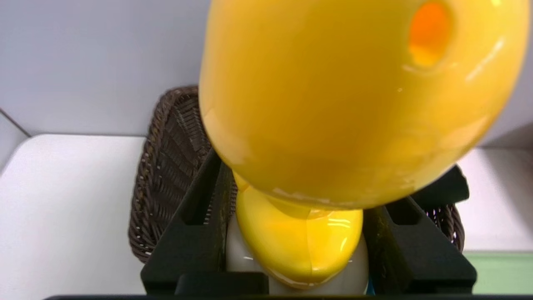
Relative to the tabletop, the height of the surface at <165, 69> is thirteen centimetres.
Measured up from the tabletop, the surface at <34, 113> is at five centimetres.
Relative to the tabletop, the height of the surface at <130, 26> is eighteen centimetres.
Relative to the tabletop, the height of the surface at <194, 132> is six centimetres.
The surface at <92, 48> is fifteen centimetres above the tabletop.
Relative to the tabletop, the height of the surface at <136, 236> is ten centimetres.
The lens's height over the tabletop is thirty-three centimetres.
